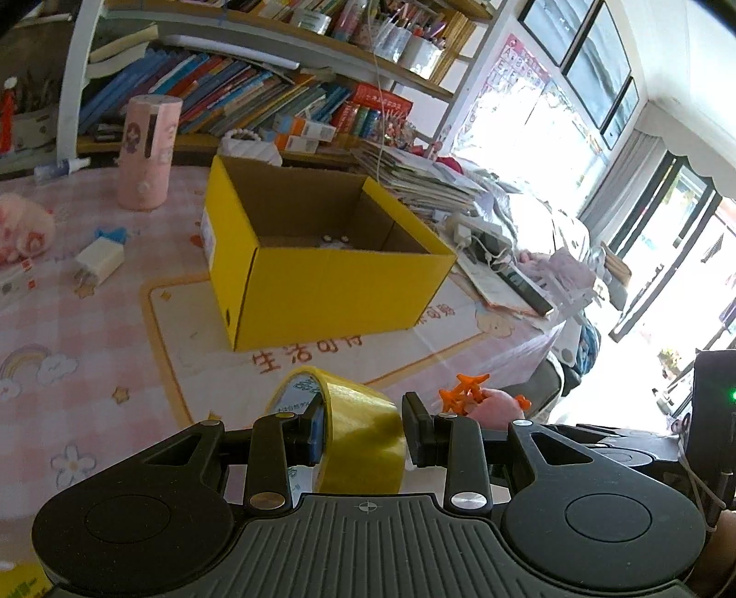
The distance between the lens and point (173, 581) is 3.5 centimeters.
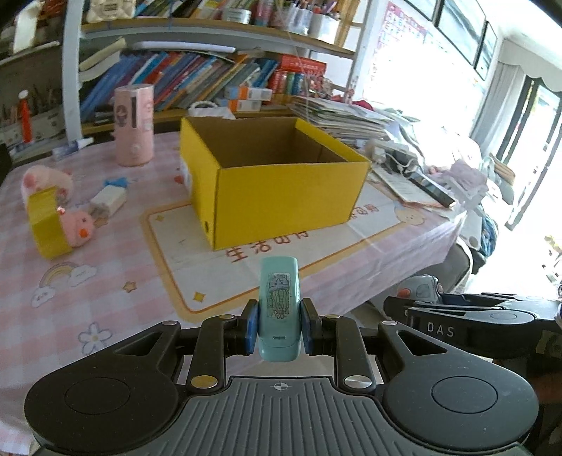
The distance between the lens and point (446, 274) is 78.4 centimeters.
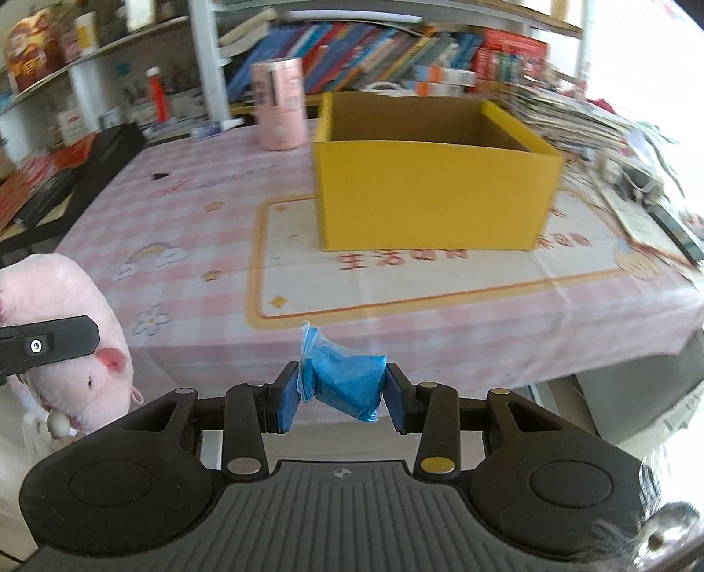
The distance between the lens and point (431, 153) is 24.6 centimeters.
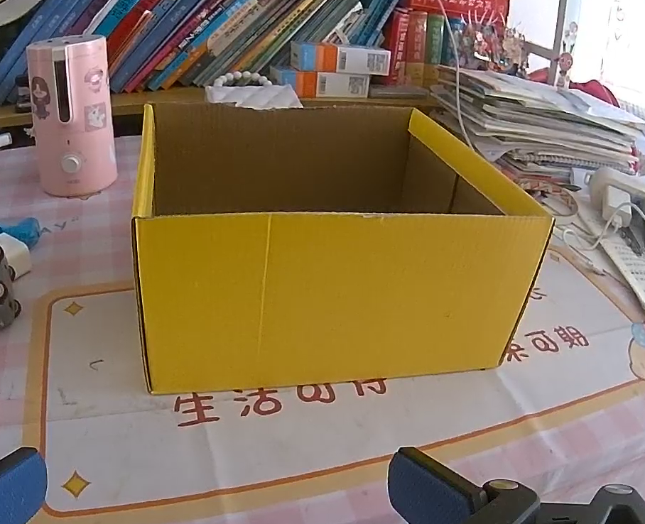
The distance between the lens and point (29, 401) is 26.8 centimeters.
